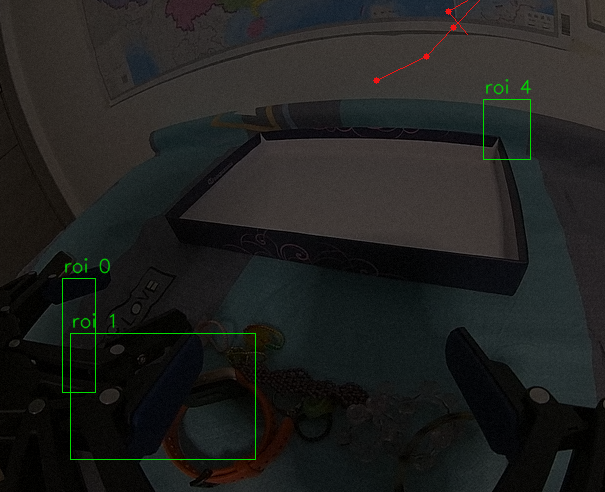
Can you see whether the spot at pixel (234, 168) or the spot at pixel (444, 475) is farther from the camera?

the spot at pixel (234, 168)

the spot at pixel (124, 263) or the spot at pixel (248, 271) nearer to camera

the spot at pixel (248, 271)

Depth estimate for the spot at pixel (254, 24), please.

around 351 mm

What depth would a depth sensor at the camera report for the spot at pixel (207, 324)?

around 199 mm

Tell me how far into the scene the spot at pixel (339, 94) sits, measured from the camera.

around 380 mm

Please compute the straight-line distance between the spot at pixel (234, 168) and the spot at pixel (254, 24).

around 235 mm

